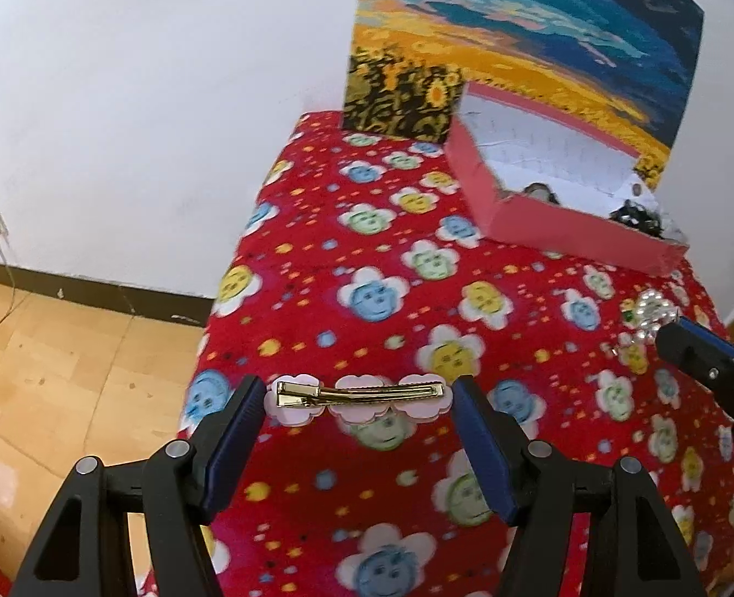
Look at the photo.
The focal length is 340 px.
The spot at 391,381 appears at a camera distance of 17.1 cm.
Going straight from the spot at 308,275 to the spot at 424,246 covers 8.8 cm.
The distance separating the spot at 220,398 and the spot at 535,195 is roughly 31.3 cm.
